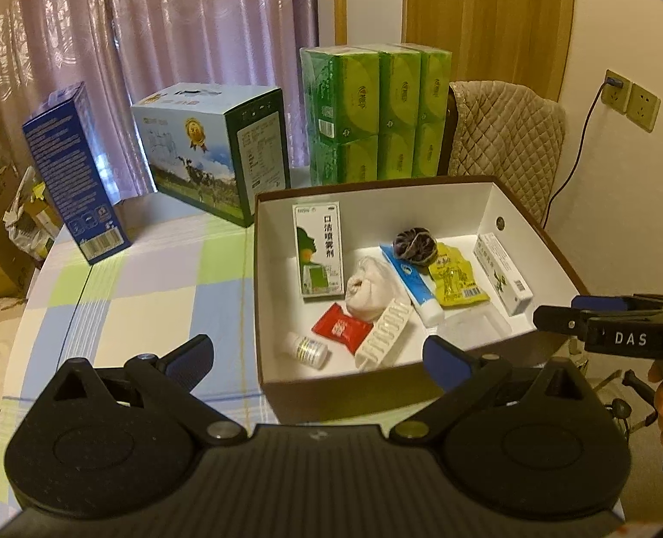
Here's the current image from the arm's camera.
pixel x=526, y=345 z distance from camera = 26.0 cm
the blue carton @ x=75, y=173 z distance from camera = 34.6 cm
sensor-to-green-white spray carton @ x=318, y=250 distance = 38.4 cm
